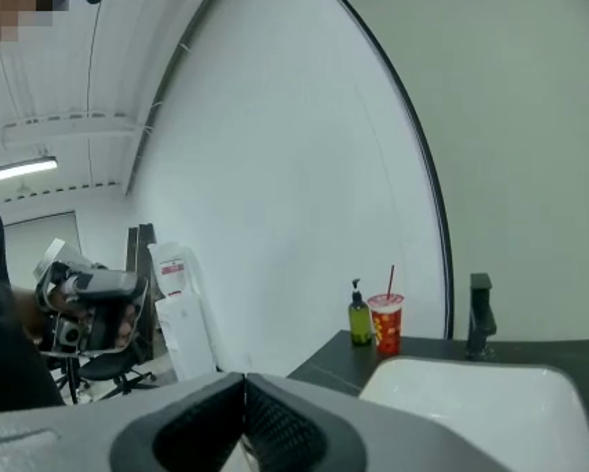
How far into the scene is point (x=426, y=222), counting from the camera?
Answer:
54 centimeters, roughly.
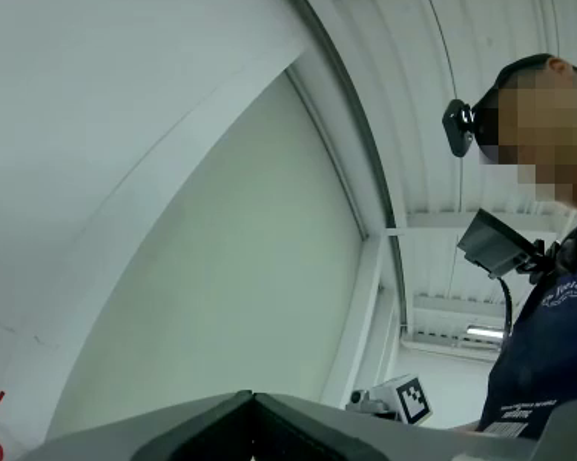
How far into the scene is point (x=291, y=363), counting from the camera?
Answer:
99 centimeters, roughly.
